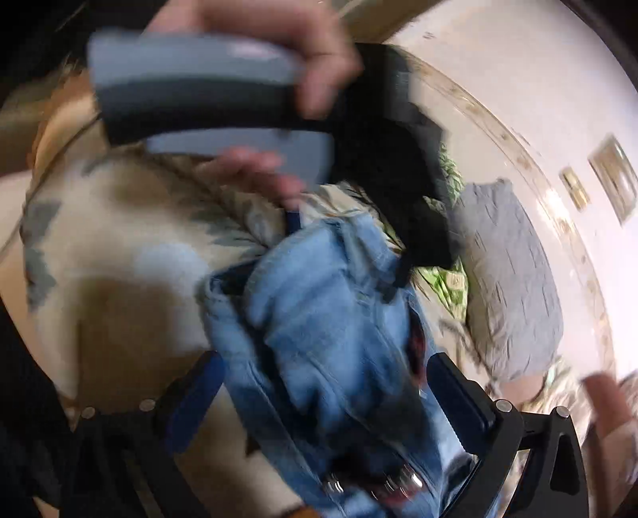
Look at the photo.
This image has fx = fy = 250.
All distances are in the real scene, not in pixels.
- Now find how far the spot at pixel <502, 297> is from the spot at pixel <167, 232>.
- 62.9 centimeters
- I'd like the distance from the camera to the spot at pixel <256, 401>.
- 10.5 centimeters
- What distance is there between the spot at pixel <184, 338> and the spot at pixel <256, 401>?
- 4.9 centimeters
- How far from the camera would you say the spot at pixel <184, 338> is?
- 10.9 centimeters
